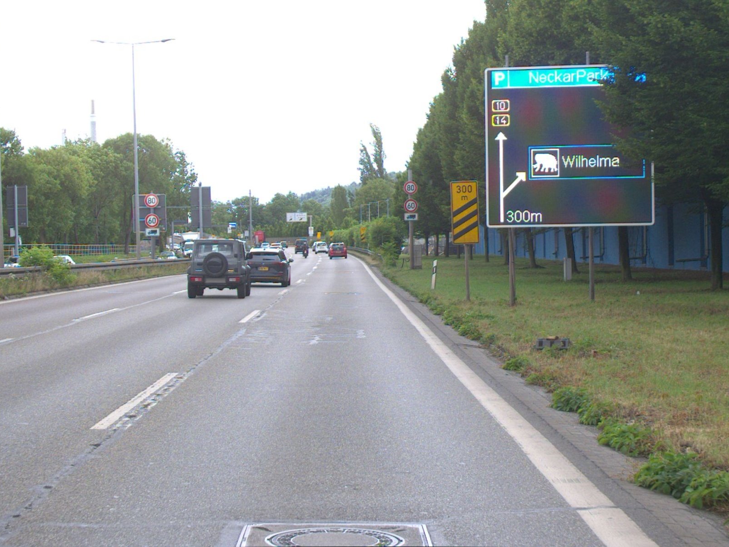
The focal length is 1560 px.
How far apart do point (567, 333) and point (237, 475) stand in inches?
543

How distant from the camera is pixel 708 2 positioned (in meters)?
27.4

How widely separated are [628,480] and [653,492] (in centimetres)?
34

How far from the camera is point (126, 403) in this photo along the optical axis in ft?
49.0

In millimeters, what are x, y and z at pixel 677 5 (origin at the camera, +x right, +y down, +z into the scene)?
(5588, -4751, 27825)

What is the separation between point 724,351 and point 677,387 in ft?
16.3

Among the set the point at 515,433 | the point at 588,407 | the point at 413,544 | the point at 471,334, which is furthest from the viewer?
the point at 471,334

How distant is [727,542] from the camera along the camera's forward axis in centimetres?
828

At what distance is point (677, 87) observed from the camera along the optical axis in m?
27.5

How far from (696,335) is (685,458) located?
12.0m

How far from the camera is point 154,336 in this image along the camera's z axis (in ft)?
83.5

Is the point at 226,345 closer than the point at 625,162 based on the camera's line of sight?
Yes

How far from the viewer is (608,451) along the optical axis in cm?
1176

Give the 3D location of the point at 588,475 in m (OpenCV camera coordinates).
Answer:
(1.50, 1.34, 10.44)

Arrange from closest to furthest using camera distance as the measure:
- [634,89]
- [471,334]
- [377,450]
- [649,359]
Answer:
[377,450] → [649,359] → [471,334] → [634,89]

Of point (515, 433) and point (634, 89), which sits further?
point (634, 89)

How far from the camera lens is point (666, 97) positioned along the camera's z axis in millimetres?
27743

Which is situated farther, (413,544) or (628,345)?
(628,345)

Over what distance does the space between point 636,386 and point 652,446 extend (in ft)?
12.3

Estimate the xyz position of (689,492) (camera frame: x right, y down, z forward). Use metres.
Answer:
(2.02, 1.35, 9.69)

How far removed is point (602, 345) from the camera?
21088mm

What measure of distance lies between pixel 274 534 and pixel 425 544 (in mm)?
848

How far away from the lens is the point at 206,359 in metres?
20.3
